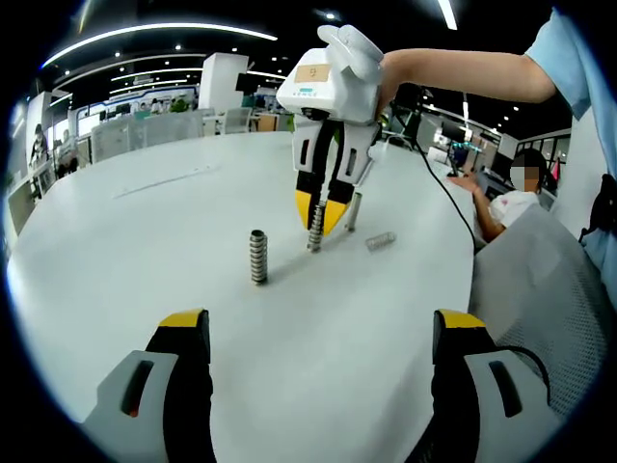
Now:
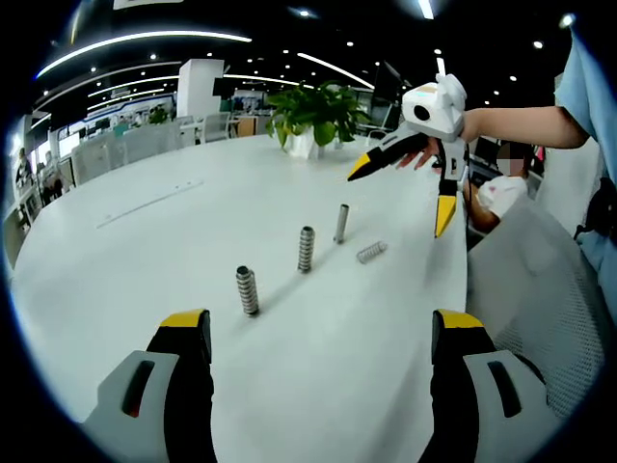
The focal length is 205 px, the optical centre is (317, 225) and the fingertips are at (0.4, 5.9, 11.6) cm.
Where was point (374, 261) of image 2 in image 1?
[383, 250]
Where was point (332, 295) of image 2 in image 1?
[339, 275]
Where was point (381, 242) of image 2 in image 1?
[390, 233]
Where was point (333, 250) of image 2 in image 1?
[343, 235]
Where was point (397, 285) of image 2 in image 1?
[403, 273]
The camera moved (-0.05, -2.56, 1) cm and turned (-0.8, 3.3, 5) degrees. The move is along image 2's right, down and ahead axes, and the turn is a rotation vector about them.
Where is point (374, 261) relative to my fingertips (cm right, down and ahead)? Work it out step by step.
In image 1: (383, 250)
Lens distortion: small
Corrected for the turn = (383, 250) rotated by (0.8, -3.3, -5) degrees = (372, 241)
Disparity in y = 241 − 261 = -20 px
Pixels from centre = 241 − 225 = 16 px
Depth = (focal length × move down − pixels from centre × move ahead) / disparity = (205 × (-2.56) − 16 × 1) / (-20) = (-524.8 − 16) / (-20) = -540.8 / (-20) = 27.0 cm
Right of the camera ≈ 7.9 cm
Down from the camera ≈ 4.9 cm
Offset = (right, down, depth) − fingertips = (7.9, 4.9, 27.0) − (0.4, 5.9, 11.6) = (7.5, -1.0, 15.4) cm
Between the fingers? no
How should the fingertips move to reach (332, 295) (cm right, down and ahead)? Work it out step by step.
In image 1: (339, 275)
Lens distortion: too large to triangulate
Depth ≈ 20.8 cm
Right of the camera ≈ 1.5 cm
Down from the camera ≈ 7.4 cm
Offset = (right, down, depth) − fingertips = (1.5, 7.4, 20.8) − (0.4, 5.9, 11.6) = (1.1, 1.5, 9.2) cm
Between the fingers? no
